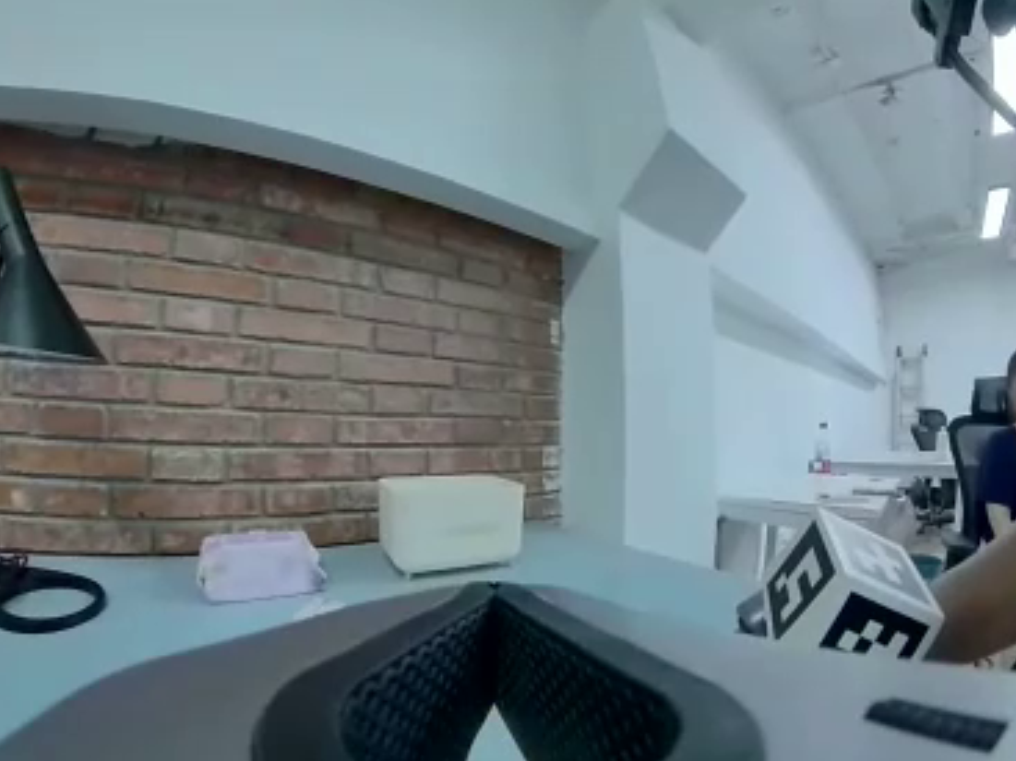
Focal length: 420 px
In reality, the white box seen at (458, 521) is thirteen centimetres wide.
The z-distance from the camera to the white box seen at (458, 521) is fifty-seven centimetres.
